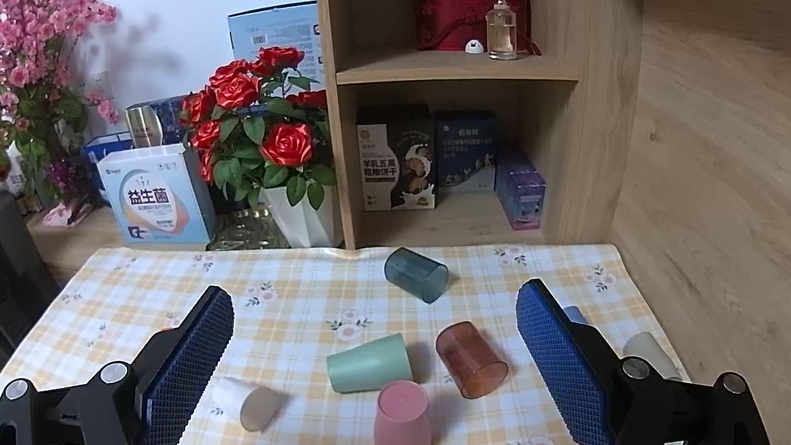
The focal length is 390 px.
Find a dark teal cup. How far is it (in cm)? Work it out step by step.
Position in the image: (417, 274)
Endpoints: (387, 257), (446, 290)
Size in the image = √((446 − 387)² + (290 − 257)²) = 68 px
Actual size ≈ 11.4 cm
Distance = focal length × actual size / size in the image = 390 × 11.4 / 68 = 65.4 cm
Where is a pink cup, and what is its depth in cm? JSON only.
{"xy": [401, 423], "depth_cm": 33.8}
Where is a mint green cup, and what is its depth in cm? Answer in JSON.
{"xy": [368, 363], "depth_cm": 46.1}
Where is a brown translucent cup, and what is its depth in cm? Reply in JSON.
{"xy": [471, 359], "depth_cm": 44.3}
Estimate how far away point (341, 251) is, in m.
0.753
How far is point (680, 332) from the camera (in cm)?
43.8
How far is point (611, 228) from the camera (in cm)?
69.8
